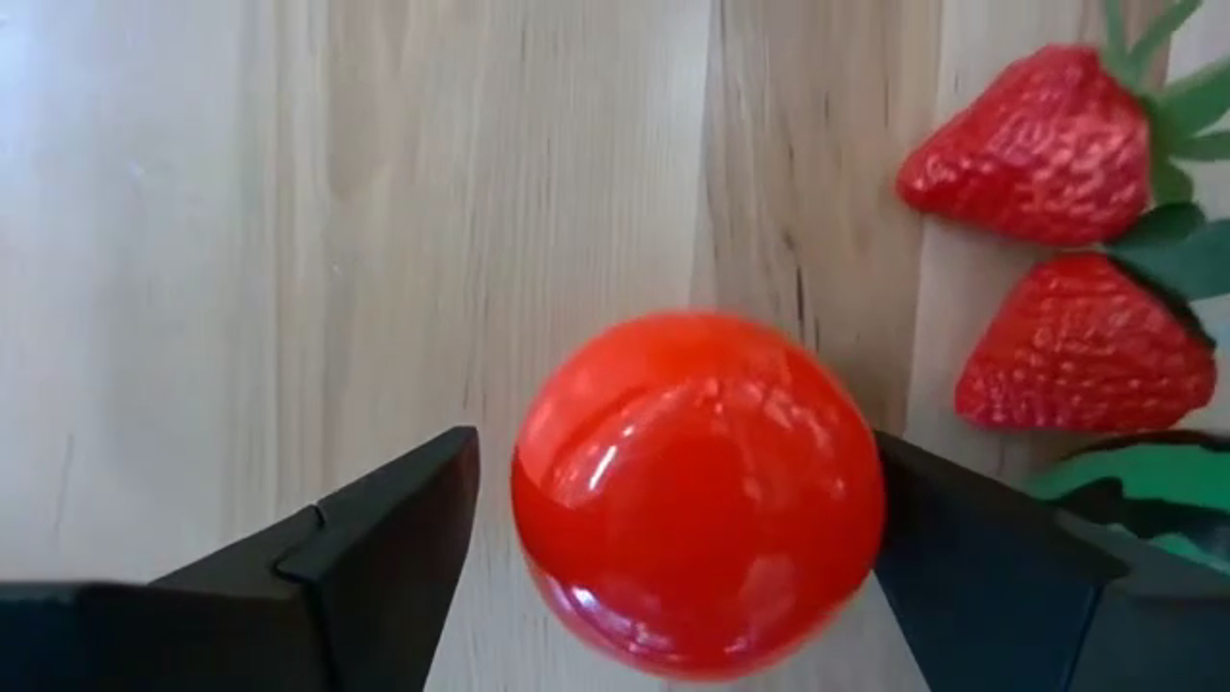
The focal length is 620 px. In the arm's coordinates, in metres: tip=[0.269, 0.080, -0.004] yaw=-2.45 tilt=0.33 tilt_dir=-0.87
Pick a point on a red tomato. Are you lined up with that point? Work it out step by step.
Red tomato: pixel (696, 493)
Spot straight below the gripper: (677, 461)
Offset right in the image ≈ 0.001 m
Offset up in the image ≈ 0.002 m
Image right, in the arm's axes = (cos(yaw), sin(yaw)) = (cos(-2.45), sin(-2.45)) = (-0.770, -0.638)
Image up, in the arm's axes = (-sin(yaw), cos(yaw)) = (0.638, -0.770)
Move = offset right × image right + offset up × image up = 0.001 × (-0.770, -0.638) + 0.002 × (0.638, -0.770) = (0.001, -0.002) m
Goal = tip + move = (0.269, 0.080) + (0.001, -0.002) = (0.270, 0.078) m
Distance to move = √(0.001² + (-0.002)²) = 0.002 m
Lined up (within 0.02 m)? 0.002 < 0.02, so yes
